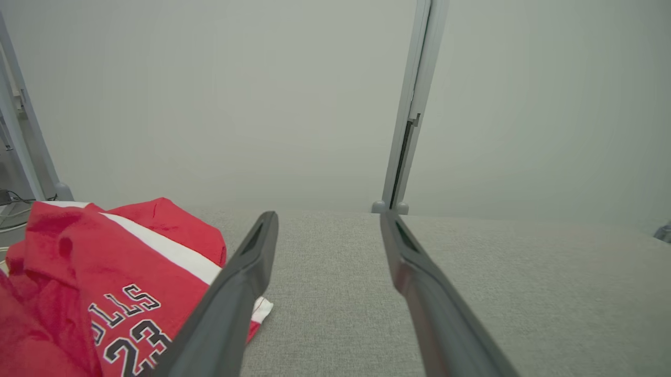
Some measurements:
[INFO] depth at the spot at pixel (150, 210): 27.8 centimeters
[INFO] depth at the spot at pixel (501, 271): 33.4 centimeters
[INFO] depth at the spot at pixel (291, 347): 21.7 centimeters
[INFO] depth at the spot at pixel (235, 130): 68.1 centimeters
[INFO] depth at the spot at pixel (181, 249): 23.2 centimeters
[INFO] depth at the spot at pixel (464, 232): 42.9 centimeters
